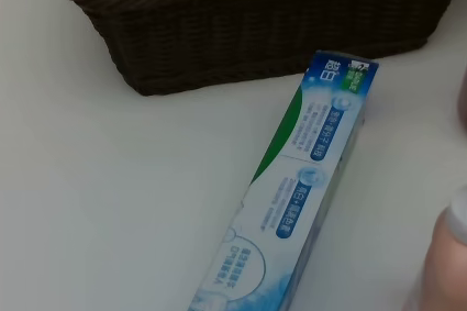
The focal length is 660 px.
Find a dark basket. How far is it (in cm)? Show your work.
Location: (179, 34)
Endpoints: (102, 36), (427, 36)
Size in the image = 427 - 102 = 325 px
Actual size ≈ 23.9 cm
Distance from the camera = focal length · actual size / size in the image = 660 · 23.9 / 325 = 48.5 cm
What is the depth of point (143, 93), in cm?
49.6
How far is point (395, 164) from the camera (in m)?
0.45
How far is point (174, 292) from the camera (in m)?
0.40
